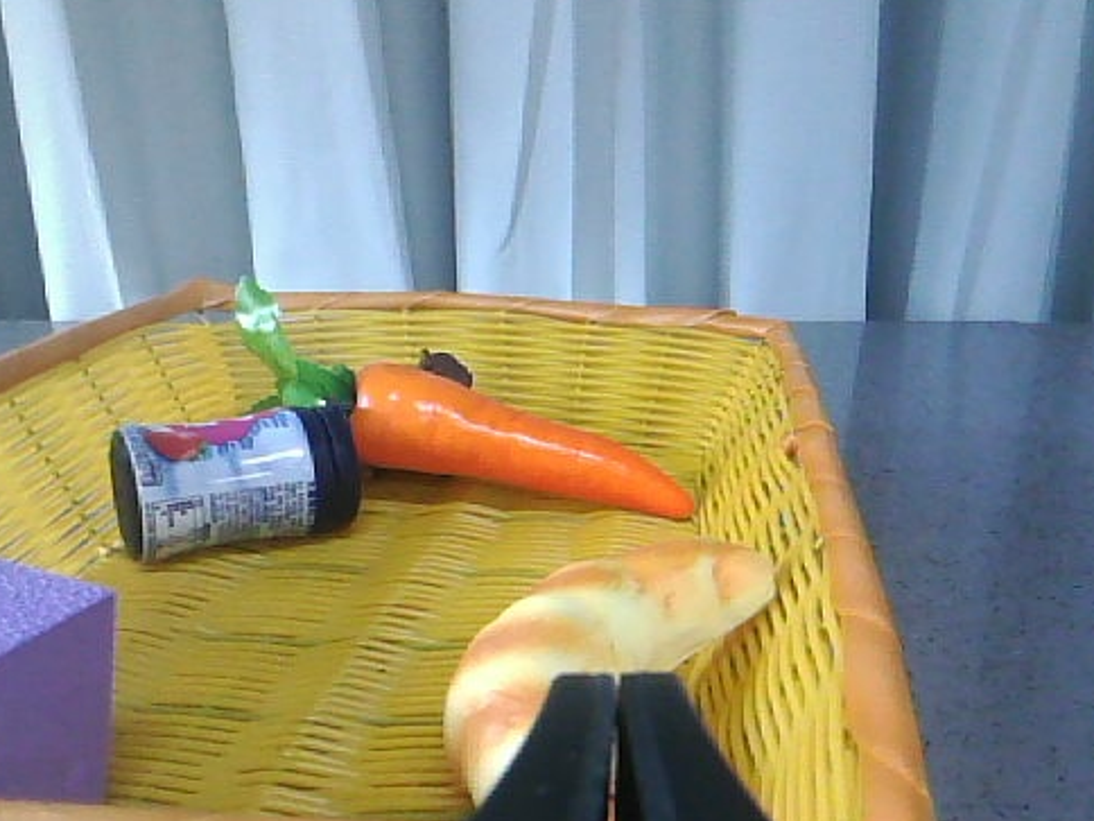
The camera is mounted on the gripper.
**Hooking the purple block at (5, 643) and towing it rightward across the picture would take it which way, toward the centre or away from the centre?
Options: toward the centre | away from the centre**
toward the centre

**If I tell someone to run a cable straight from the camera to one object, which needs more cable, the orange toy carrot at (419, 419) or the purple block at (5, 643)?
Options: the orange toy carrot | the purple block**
the orange toy carrot

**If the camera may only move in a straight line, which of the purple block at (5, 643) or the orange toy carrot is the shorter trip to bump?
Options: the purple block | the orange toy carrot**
the purple block

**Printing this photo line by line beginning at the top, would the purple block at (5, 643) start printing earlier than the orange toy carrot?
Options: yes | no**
no

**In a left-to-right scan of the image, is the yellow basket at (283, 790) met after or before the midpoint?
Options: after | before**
before

